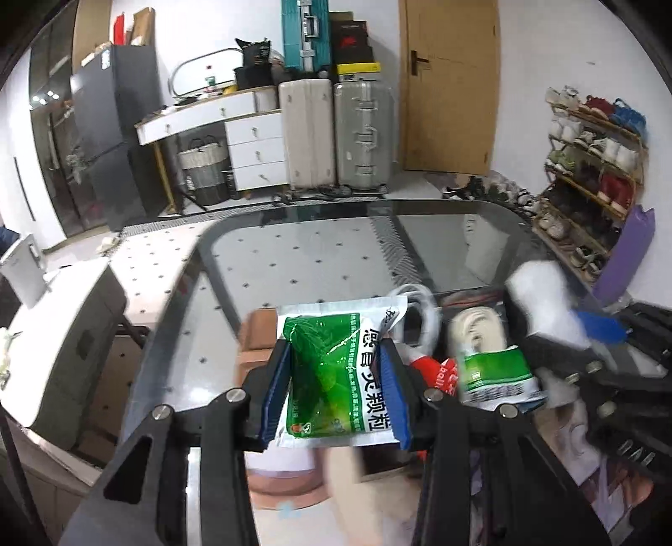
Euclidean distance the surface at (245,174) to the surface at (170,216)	66 cm
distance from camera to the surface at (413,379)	8 cm
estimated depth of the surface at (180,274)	35 cm
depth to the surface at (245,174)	148 cm
